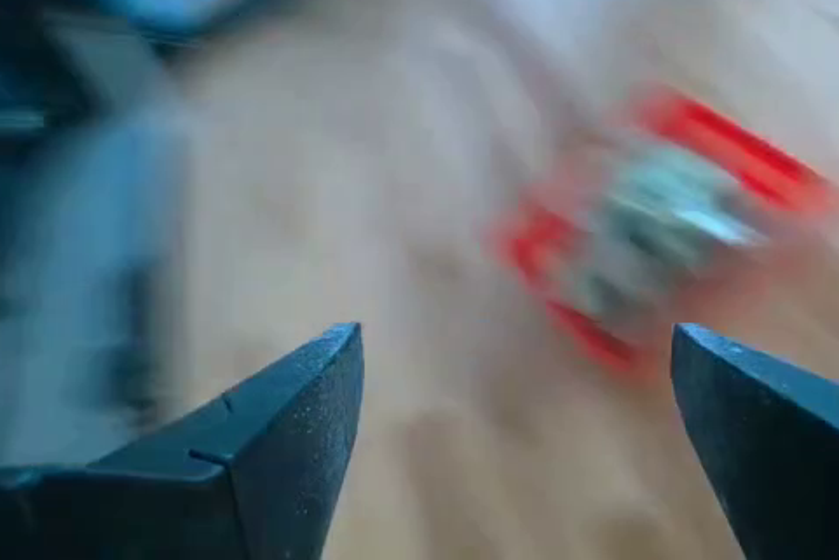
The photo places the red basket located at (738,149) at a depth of 31.9 centimeters.
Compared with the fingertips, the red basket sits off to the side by 13.8 centimeters to the right.
